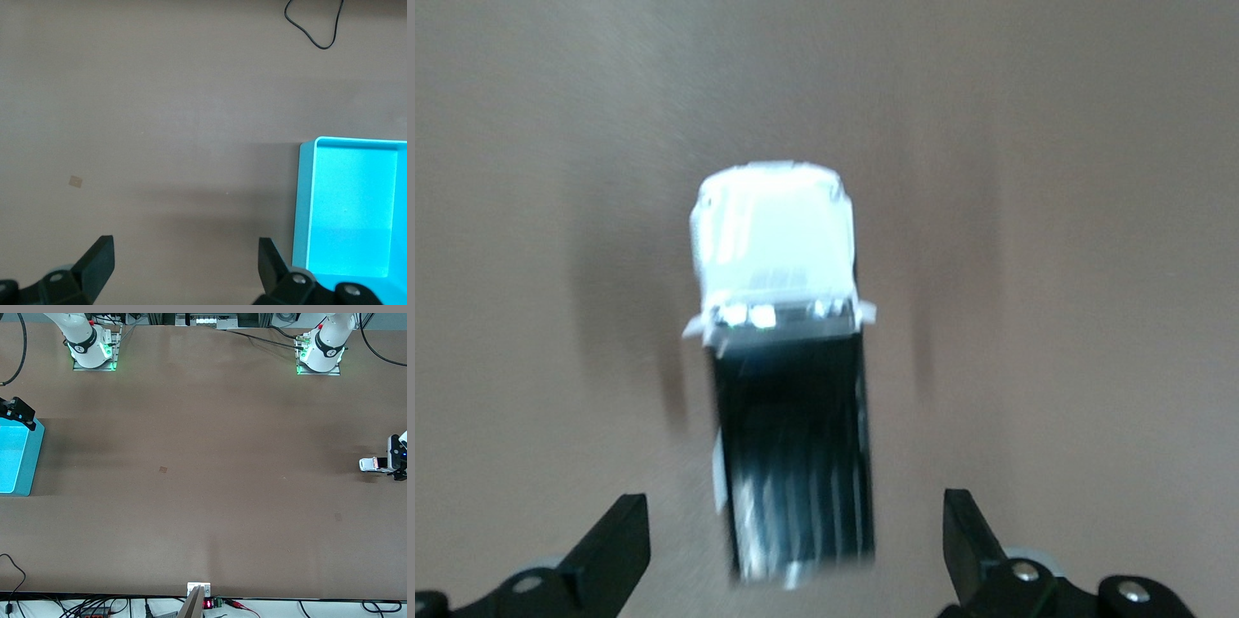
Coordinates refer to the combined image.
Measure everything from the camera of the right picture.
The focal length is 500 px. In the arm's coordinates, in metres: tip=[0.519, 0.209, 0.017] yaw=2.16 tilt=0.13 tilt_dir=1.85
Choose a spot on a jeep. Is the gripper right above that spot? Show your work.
Jeep: at (781, 374)
Where the gripper would land: (799, 502)
Offset right in the image ≈ -0.005 m
Offset up in the image ≈ 0.048 m
Image right, in the arm's axes = (cos(yaw), sin(yaw)) = (cos(2.16), sin(2.16)) = (-0.556, 0.831)
Image up, in the arm's axes = (-sin(yaw), cos(yaw)) = (-0.831, -0.556)
Move = offset right × image right + offset up × image up = -0.005 × (-0.556, 0.831) + 0.048 × (-0.831, -0.556) = (-0.037, -0.031) m
Goal = tip + move = (0.519, 0.209) + (-0.037, -0.031) = (0.482, 0.178) m
Length of the move = √((-0.037)² + (-0.031)²) = 0.048 m
Lined up (within 0.02 m)? 0.048 ≥ 0.02, so no
